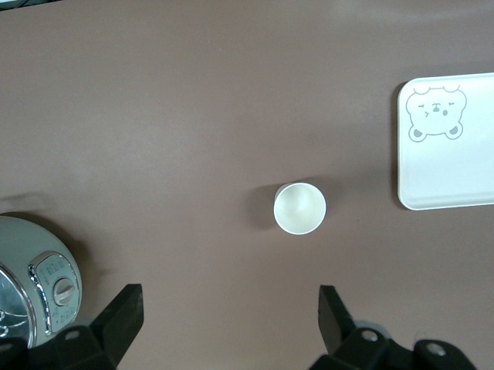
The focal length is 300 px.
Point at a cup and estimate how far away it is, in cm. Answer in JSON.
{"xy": [299, 200], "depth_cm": 52.0}
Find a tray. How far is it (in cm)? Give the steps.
Location: (444, 112)
Endpoints: (446, 76), (446, 207)
Apparent size = 207 - 76 = 131 px
Actual size ~ 22.3 cm
Depth = focal length * actual size / apparent size = 300 * 22.3 / 131 = 51.1 cm
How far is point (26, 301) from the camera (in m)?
0.407
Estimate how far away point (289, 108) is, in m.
0.499
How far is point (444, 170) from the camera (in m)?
0.516
